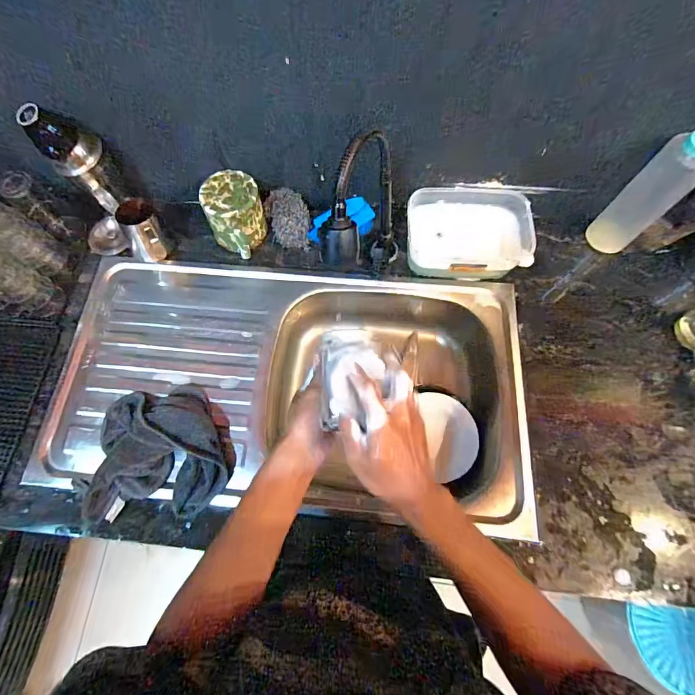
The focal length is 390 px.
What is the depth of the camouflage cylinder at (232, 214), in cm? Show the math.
Edges: (214, 173), (251, 256)
True span ≈ 16.3 cm
Span in pixels = √((251 - 214)² + (256 - 173)²) = 91 px
Distance from the camera = focal length × true span / span in pixels = 390 × 16.3 / 91 = 69.9 cm
